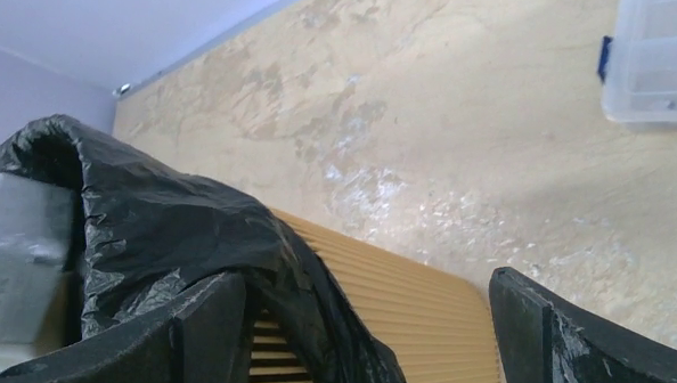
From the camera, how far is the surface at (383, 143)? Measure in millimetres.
483 millimetres
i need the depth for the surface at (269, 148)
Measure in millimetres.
599 millimetres
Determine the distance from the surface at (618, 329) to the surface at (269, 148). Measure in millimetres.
531 millimetres
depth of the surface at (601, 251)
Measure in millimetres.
327 millimetres
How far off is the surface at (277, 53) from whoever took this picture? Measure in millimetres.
636 millimetres
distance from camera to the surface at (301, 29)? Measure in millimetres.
614 millimetres
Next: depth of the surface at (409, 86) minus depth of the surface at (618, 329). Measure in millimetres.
387 millimetres
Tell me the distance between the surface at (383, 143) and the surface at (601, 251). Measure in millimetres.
225 millimetres
